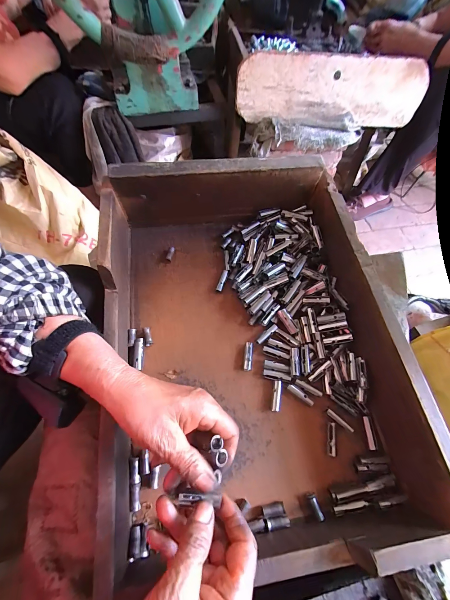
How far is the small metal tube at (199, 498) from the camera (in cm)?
22.5
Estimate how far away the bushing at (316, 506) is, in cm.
28.4
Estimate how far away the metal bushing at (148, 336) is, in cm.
35.5
